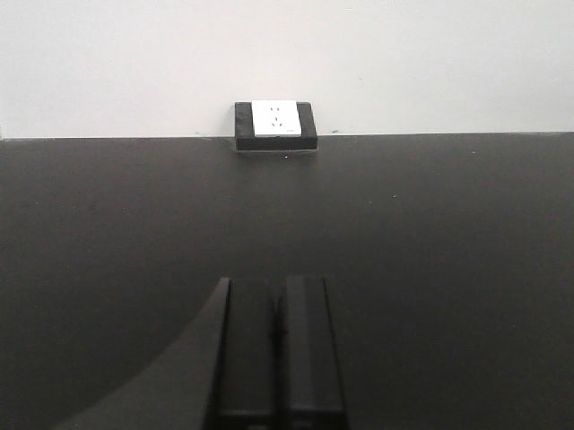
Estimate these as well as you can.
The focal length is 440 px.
Please report the distance between the lens and the point at (501,350). [cm] Digits only.
Answer:
35.4
what depth is the point at (563,57) at
[cm] Digits only.
Answer:
89.1
Is the point at (101,402) or the point at (541,43) the nearer one?
Answer:
point at (101,402)
What's the distance to the point at (50,313) from the camera position? [cm] Digits only.
Answer:
37.7
Tell me the distance from the camera to the point at (149,19). [cm] Digits only.
Answer:
75.9
Find the distance between the point at (101,402) and the point at (541,43). [cm] Digits only.
Answer:
102.0
How far is the point at (170,58) from where the picture was taken? [cm] Digits only.
Answer:
79.3
Between the point at (170,58) and the point at (563,57), what's the distance? [cm] Digits only.
Answer:
76.8
